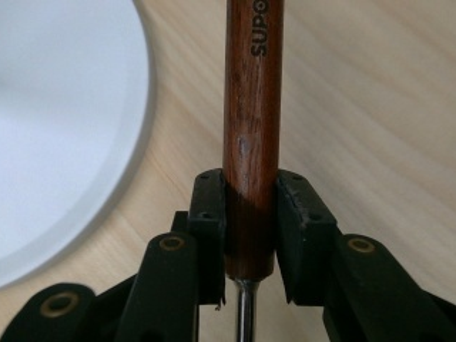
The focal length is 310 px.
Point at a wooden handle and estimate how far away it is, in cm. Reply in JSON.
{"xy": [254, 16], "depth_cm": 8.4}
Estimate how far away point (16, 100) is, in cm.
15.8
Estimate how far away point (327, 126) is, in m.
0.155
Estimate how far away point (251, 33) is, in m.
0.085
